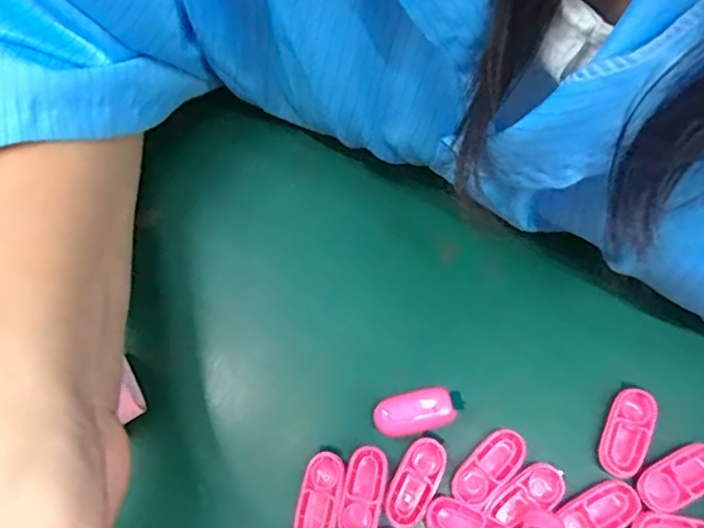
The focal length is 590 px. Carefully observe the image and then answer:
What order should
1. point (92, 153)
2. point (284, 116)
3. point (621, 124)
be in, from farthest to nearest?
point (284, 116)
point (92, 153)
point (621, 124)

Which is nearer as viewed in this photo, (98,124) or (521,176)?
(521,176)

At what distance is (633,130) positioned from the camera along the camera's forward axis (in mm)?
185

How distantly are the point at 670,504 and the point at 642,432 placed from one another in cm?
2.6

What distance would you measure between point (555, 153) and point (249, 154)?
161mm

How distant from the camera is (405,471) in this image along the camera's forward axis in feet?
0.79

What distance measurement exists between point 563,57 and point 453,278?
11.8cm

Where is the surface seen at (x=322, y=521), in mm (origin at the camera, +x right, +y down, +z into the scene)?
(-11, 98, 236)

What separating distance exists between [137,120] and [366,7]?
117mm

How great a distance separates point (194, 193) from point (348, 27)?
0.12m

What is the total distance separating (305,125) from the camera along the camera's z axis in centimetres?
29.4

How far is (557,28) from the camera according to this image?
195 millimetres

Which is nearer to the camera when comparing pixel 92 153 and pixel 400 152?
pixel 92 153

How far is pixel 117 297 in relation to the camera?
230 millimetres

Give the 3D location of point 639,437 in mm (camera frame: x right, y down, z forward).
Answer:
(112, 67, 236)

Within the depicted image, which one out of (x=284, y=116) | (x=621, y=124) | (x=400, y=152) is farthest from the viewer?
(x=284, y=116)

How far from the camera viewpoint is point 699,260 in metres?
0.20

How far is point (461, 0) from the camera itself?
0.636ft

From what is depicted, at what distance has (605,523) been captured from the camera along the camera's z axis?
0.747 feet

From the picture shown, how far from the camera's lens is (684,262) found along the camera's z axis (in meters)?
0.21

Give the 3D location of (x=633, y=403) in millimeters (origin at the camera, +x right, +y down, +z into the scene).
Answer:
(113, 55, 242)

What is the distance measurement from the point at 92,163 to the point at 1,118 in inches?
1.43

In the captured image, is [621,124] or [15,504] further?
[621,124]
